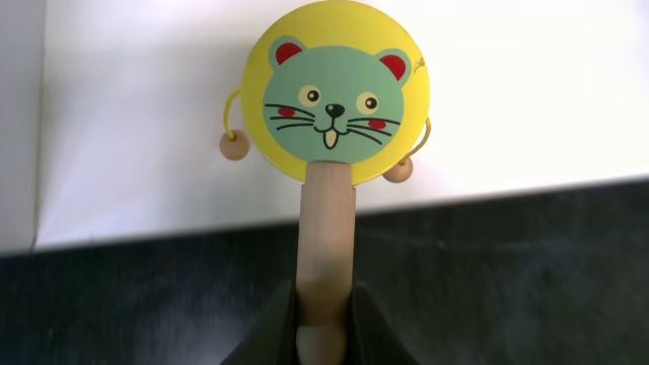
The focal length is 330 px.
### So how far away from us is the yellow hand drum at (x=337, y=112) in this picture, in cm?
8.7

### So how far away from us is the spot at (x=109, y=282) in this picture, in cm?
21.3

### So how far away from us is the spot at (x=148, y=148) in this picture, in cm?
14.8

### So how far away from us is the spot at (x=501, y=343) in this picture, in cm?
25.3

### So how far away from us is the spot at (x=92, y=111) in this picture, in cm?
14.7

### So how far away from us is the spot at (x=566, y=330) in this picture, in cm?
26.6

